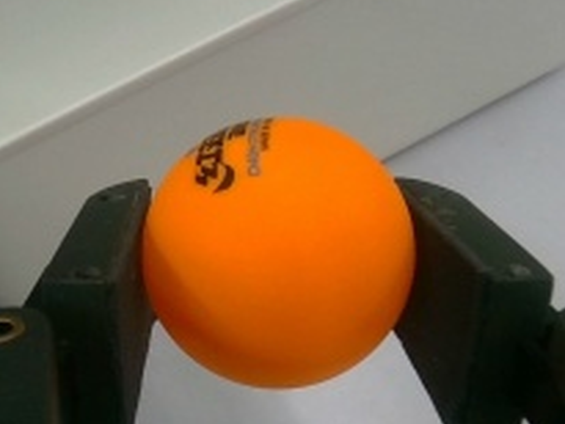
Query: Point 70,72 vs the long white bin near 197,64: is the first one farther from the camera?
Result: yes
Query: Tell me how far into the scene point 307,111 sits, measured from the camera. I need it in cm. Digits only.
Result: 20.5
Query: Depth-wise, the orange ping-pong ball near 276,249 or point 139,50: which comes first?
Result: orange ping-pong ball near 276,249
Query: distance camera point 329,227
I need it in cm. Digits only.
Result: 8.3
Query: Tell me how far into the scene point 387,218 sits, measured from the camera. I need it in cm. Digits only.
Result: 8.9
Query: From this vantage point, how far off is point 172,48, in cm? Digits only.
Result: 26.8
